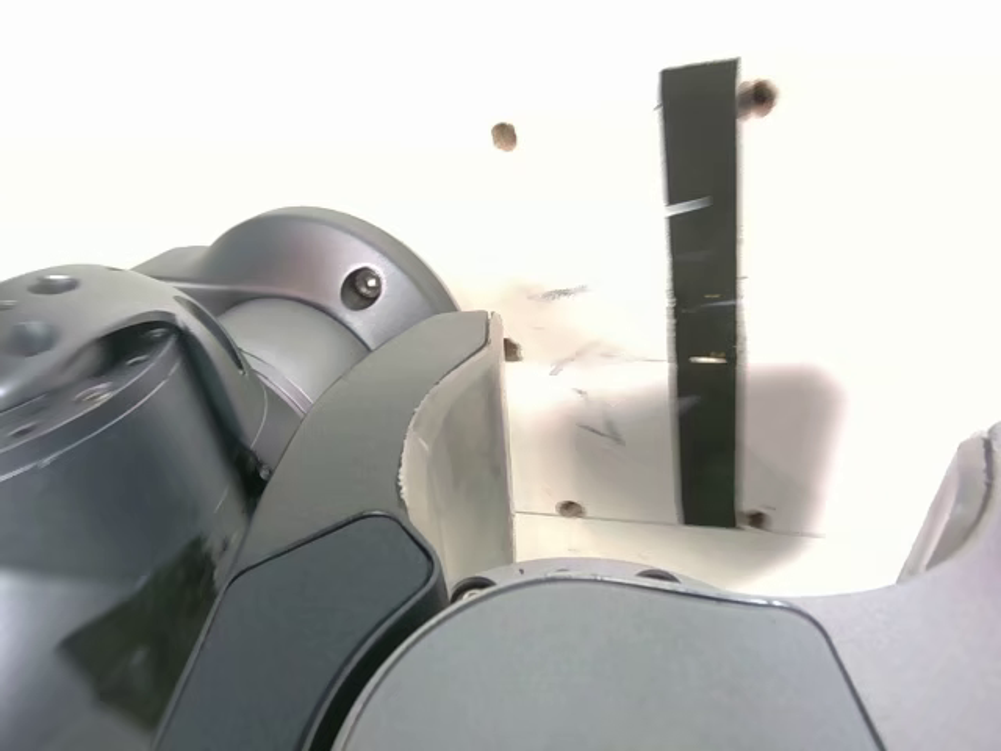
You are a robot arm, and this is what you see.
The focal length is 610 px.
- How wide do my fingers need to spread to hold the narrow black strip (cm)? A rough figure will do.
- That'd be about 2 centimetres.
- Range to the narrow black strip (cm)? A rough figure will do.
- It's about 18 centimetres away.
